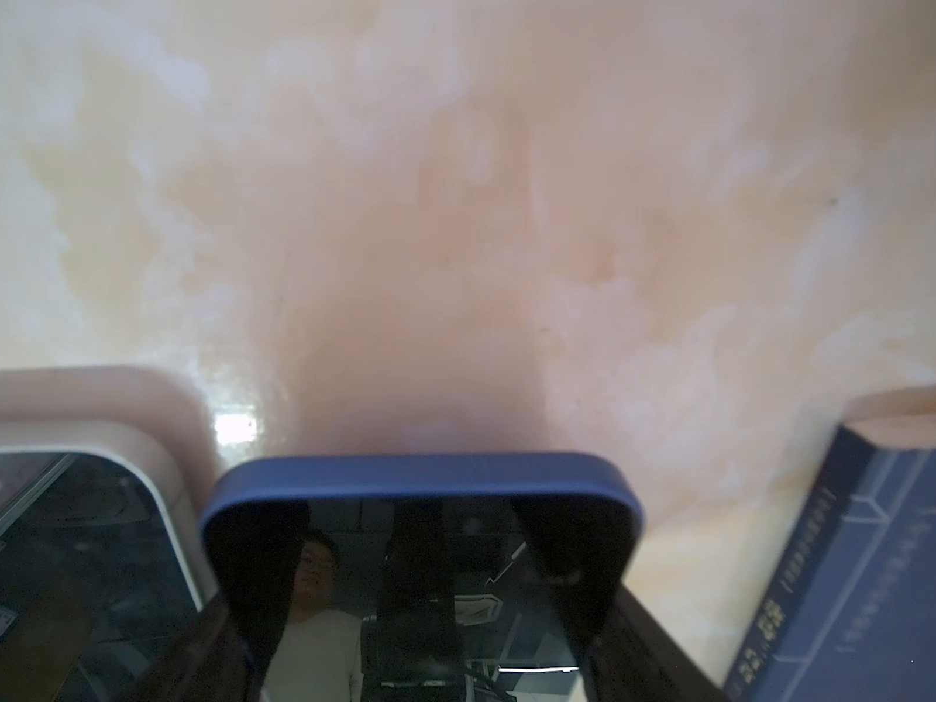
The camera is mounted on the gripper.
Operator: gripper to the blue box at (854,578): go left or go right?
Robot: right
